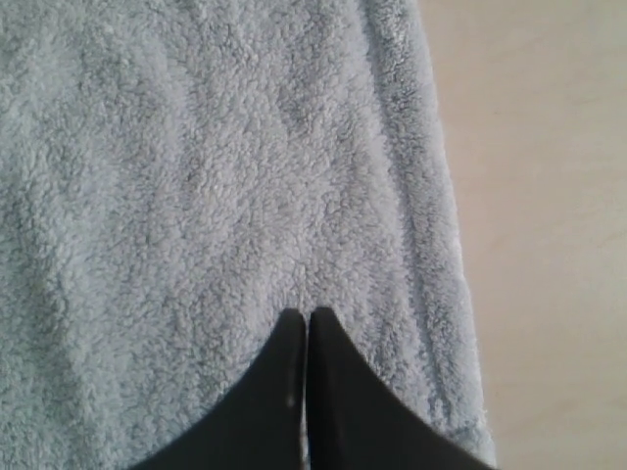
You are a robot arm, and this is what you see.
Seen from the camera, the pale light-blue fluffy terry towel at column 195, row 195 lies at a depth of 0.165 m.
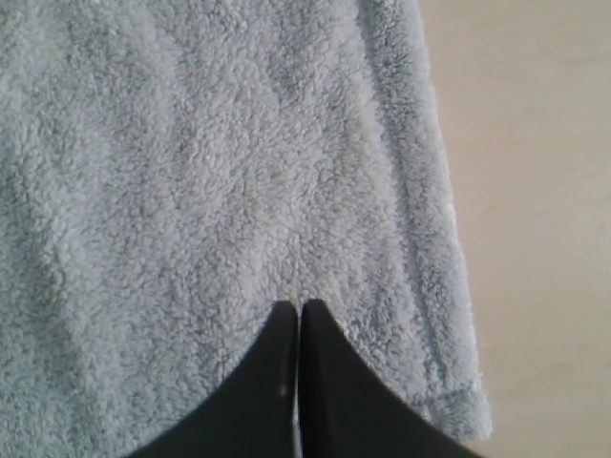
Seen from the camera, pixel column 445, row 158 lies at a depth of 0.174 m.
